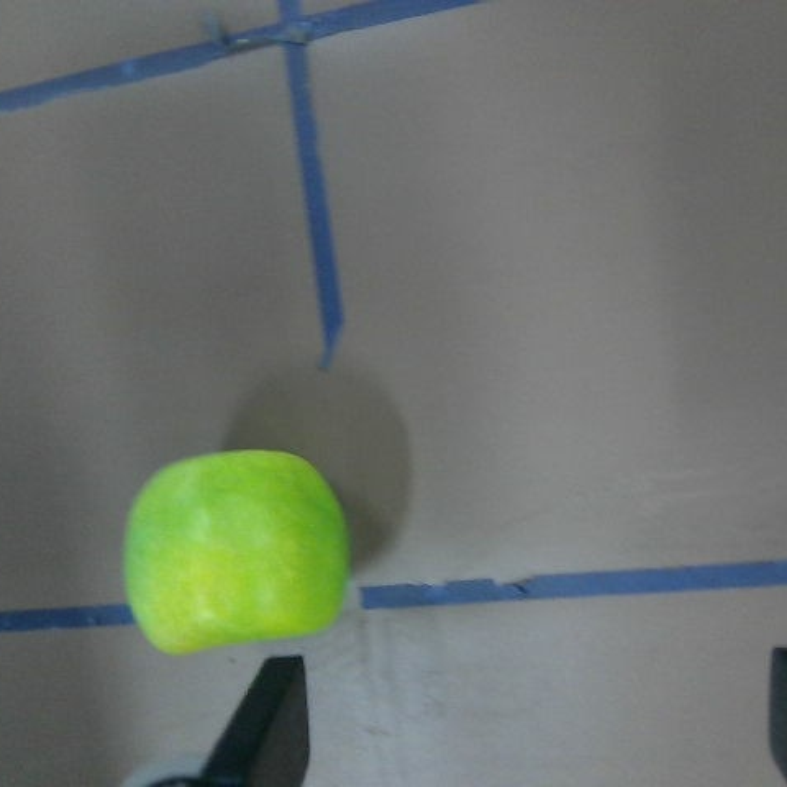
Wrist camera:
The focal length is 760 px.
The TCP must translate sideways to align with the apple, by 9.6 cm left.
